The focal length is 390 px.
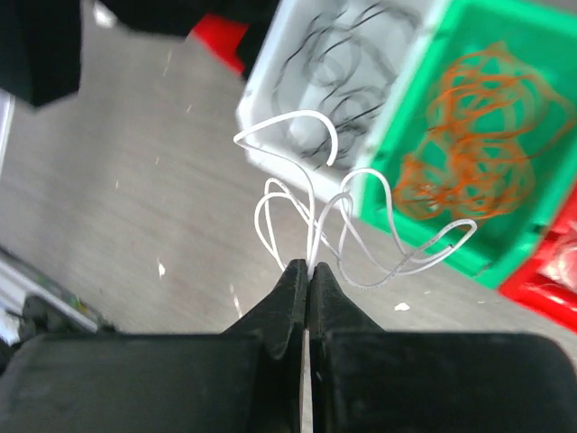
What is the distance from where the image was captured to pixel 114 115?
0.49 meters

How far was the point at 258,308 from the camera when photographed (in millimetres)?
96

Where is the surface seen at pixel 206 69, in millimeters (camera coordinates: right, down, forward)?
(-88, -159, 430)

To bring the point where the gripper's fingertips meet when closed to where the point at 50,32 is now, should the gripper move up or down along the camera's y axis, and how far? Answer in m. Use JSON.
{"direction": "up", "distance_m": 0.111}

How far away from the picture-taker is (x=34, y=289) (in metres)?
0.56

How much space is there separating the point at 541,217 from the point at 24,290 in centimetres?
64.2

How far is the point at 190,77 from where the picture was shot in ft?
1.44

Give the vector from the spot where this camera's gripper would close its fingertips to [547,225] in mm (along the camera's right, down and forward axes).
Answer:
(155, -15, 83)

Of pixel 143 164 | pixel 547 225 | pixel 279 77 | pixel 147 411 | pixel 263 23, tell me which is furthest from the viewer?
pixel 143 164

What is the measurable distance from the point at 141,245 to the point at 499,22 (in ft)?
1.39

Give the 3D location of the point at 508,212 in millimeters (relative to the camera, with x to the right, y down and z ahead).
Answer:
(174, -3, 294)

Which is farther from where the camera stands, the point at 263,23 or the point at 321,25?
the point at 263,23

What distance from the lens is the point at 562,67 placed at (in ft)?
0.87

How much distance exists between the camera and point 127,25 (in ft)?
0.99

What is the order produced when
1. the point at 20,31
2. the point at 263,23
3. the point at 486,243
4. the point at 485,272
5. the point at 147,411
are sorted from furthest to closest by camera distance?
the point at 263,23 → the point at 486,243 → the point at 485,272 → the point at 20,31 → the point at 147,411

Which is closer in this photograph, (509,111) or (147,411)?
(147,411)

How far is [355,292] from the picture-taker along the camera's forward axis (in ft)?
1.21

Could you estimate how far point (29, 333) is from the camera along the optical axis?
21.52 inches

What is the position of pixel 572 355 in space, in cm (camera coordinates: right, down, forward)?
(22.7, 11.2, 29.3)

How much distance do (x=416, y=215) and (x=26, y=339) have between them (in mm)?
543

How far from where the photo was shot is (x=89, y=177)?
1.684 ft

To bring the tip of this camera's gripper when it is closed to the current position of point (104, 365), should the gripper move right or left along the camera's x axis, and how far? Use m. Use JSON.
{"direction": "left", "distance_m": 0.023}

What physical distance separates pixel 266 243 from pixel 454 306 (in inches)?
7.51

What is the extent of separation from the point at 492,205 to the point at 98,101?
46.6 centimetres

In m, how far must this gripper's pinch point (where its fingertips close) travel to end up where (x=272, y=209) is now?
0.26

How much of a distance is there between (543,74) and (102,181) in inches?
19.07

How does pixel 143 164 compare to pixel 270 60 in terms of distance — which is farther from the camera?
pixel 143 164
